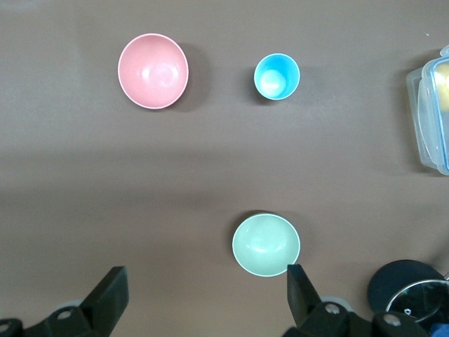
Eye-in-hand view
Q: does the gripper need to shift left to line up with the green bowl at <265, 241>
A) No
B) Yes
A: A
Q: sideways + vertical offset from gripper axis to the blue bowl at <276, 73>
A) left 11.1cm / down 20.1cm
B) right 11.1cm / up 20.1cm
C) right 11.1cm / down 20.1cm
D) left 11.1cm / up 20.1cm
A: B
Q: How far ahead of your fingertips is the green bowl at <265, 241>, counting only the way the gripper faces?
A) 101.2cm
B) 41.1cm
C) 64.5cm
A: B
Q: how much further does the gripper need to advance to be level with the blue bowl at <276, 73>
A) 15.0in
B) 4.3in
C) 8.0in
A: A
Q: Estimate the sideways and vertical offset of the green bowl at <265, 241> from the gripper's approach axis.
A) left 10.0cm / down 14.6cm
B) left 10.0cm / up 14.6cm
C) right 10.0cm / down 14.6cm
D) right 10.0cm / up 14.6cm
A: C
